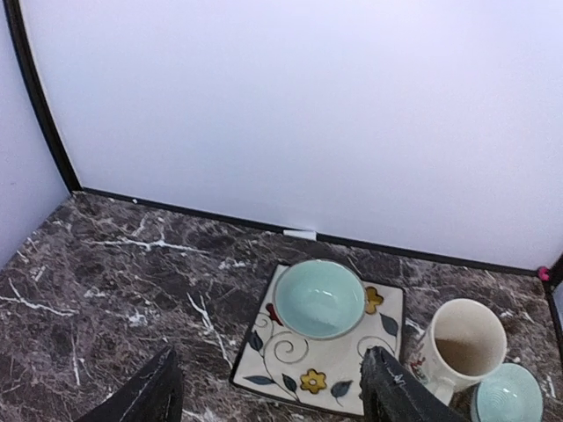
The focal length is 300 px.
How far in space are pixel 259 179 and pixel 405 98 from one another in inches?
11.10

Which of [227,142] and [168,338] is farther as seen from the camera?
[227,142]

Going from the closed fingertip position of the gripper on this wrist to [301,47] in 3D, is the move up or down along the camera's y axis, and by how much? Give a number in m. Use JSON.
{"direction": "up", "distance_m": 0.272}

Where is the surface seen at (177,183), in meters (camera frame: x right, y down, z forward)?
(-0.198, -0.058, 0.599)

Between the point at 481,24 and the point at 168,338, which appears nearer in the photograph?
the point at 481,24

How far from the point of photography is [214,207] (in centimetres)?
61.1

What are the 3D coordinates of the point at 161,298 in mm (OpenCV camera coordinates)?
(-178, 138, 445)

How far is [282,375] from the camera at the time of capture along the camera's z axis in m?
0.34

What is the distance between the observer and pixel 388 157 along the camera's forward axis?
43.0cm

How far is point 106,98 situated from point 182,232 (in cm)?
31.2

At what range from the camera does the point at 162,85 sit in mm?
459

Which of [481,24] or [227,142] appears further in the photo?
[227,142]

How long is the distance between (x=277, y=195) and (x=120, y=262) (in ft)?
1.04

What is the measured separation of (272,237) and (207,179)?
16.7cm

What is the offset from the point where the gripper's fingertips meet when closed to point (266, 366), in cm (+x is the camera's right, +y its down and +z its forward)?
(-0.8, 14.7, 26.0)

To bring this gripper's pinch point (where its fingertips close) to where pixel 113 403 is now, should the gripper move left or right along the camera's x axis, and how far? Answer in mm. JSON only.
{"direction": "left", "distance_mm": 40}

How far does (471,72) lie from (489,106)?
0.06 metres

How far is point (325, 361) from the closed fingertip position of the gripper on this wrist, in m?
0.31

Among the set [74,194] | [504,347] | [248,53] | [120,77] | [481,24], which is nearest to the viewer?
[504,347]

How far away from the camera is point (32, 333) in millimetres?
373

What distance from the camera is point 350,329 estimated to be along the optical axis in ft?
1.08

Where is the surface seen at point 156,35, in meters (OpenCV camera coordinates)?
(-0.187, -0.281, 0.400)

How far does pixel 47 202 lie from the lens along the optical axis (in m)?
0.65

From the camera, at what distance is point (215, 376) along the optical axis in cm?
35.2

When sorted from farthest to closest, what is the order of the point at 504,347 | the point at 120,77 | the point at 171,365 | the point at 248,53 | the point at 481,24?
1. the point at 120,77
2. the point at 248,53
3. the point at 481,24
4. the point at 504,347
5. the point at 171,365

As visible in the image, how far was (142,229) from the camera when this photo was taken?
563 millimetres

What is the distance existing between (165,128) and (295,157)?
24.4 centimetres
